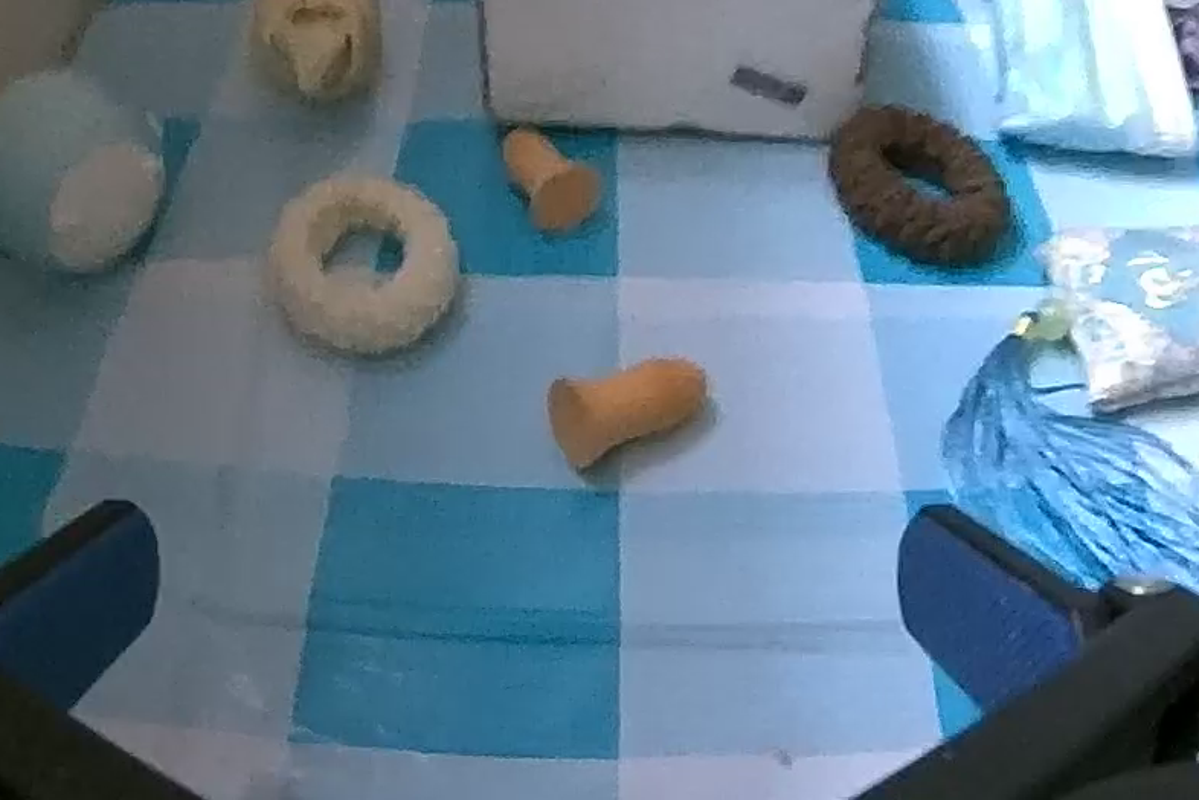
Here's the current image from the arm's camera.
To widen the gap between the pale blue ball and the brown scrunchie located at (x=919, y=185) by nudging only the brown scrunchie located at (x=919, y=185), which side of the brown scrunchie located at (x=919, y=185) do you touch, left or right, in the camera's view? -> left
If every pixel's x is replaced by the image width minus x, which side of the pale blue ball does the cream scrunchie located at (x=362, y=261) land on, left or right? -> left
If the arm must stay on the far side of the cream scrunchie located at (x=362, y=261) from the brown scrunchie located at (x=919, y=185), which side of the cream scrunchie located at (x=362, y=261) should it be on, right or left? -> left
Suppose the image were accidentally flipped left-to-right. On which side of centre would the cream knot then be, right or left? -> right
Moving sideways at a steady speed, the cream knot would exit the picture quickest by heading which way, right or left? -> left
